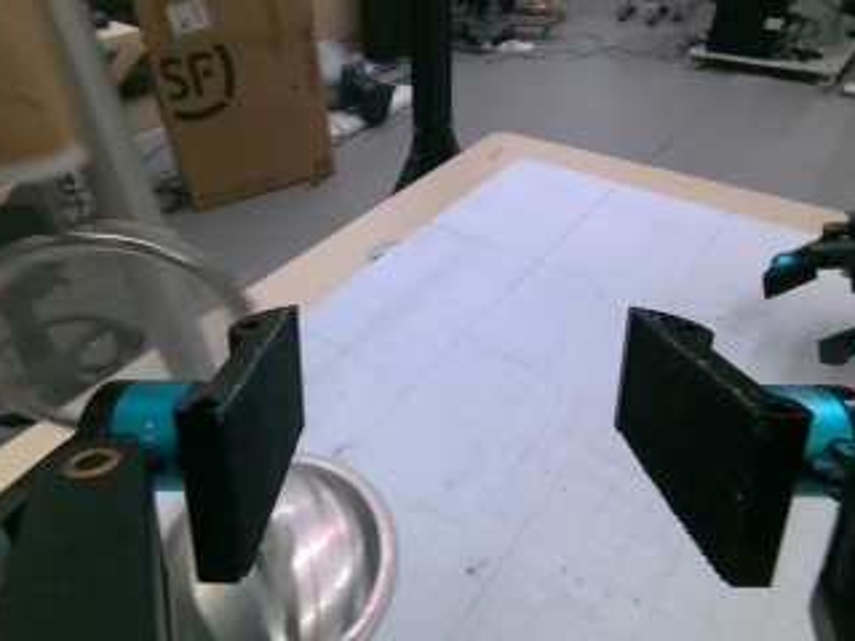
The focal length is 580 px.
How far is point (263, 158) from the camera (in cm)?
200.2
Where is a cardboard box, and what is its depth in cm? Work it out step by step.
Pixel: (231, 46)
Opposite edges: (161, 106), (320, 82)
Span in the image = sqrt((320 - 161)^2 + (106 - 82)^2) = 161 px
Physical span ≈ 50.8 cm
Depth = focal length * physical span / span in the image = 580 * 50.8 / 161 = 183.0 cm
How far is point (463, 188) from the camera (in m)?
0.718
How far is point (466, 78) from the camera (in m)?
3.027
